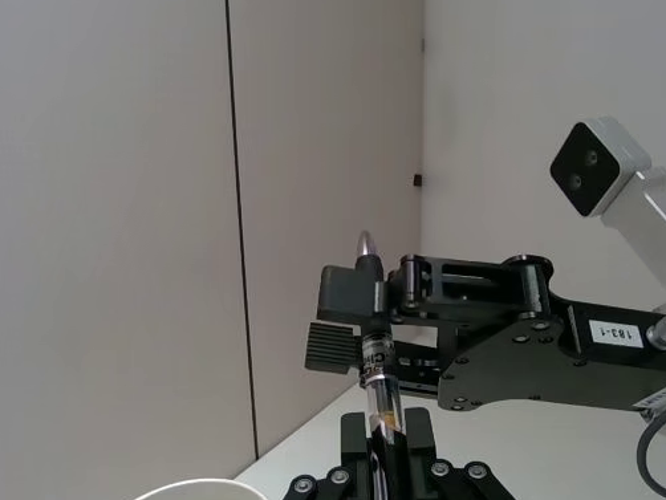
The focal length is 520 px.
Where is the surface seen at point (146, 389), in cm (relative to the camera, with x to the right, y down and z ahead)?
(-14.1, 10.6, 40.3)

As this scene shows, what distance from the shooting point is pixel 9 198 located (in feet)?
1.026

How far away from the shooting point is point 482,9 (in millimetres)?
691

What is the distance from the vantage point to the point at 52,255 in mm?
336

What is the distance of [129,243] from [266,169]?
16.1 centimetres

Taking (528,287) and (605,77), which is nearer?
(528,287)

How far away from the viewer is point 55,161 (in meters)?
0.334

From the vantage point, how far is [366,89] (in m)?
0.633

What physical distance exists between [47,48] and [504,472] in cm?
50.6

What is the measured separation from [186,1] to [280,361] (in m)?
0.340

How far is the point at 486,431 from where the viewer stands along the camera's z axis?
0.565m

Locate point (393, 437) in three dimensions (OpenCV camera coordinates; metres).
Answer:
(0.018, 0.056, 0.155)

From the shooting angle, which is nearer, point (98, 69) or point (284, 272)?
point (98, 69)

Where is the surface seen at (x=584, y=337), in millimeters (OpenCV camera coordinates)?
(92, 32, 185)

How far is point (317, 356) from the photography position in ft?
0.752

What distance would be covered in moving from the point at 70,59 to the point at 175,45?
0.087 metres

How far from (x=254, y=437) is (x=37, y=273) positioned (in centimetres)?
27.1

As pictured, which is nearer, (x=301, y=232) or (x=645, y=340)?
(x=645, y=340)

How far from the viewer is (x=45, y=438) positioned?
0.339m

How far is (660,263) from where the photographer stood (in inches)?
10.14

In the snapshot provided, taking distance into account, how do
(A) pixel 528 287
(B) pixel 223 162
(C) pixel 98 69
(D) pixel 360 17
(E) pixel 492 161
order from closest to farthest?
(A) pixel 528 287
(C) pixel 98 69
(B) pixel 223 162
(D) pixel 360 17
(E) pixel 492 161

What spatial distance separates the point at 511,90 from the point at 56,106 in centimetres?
56.2

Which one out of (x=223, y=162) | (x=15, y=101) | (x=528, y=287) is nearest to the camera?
(x=528, y=287)
